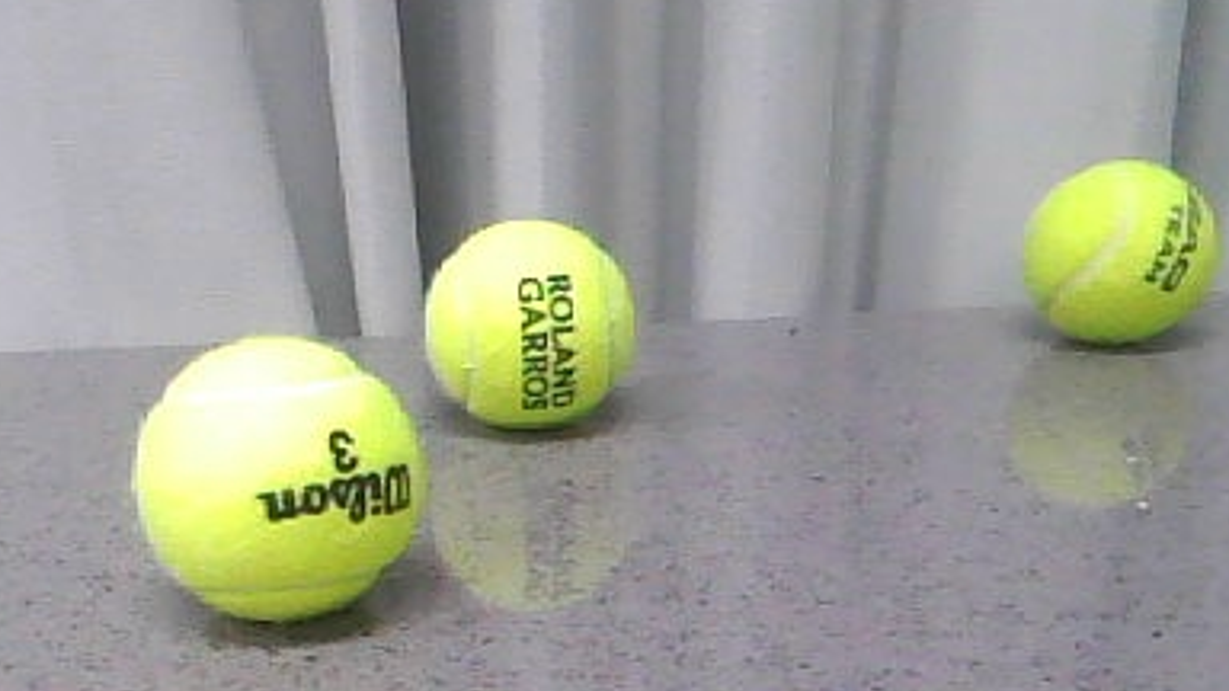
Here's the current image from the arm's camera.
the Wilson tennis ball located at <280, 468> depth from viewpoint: 35 centimetres
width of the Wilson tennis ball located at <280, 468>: 7 centimetres
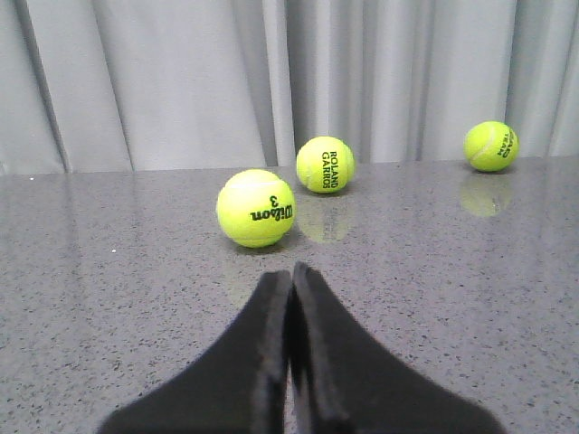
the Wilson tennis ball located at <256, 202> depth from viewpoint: 36 centimetres
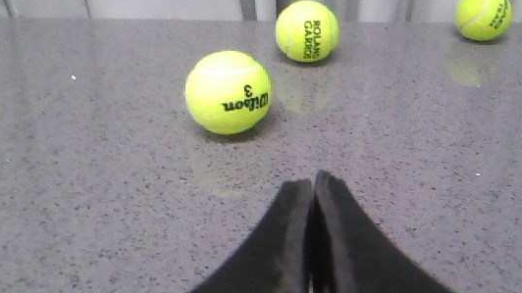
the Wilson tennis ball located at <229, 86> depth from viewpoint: 36 centimetres
